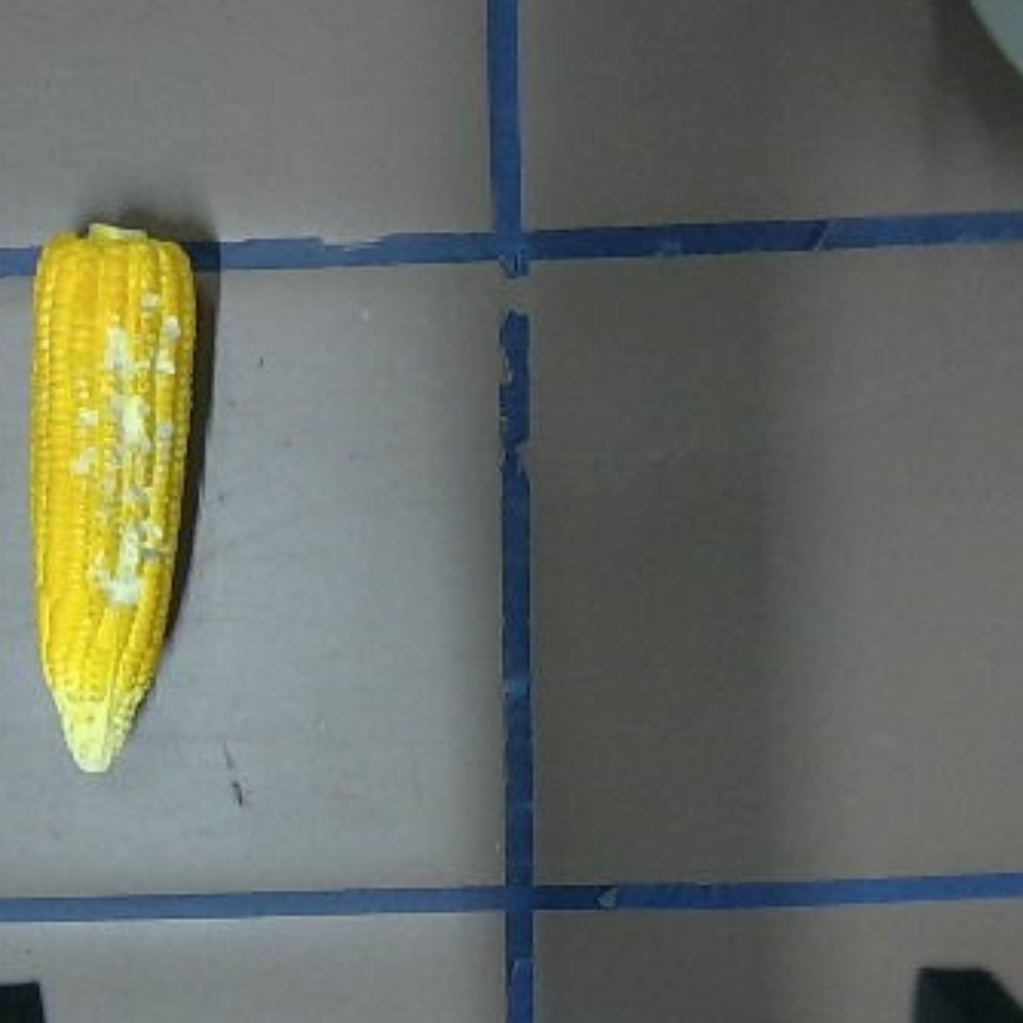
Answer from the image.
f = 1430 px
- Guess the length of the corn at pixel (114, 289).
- 17.4 centimetres
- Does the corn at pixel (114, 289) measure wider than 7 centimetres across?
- nope
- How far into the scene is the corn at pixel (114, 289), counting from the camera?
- 43.2 centimetres
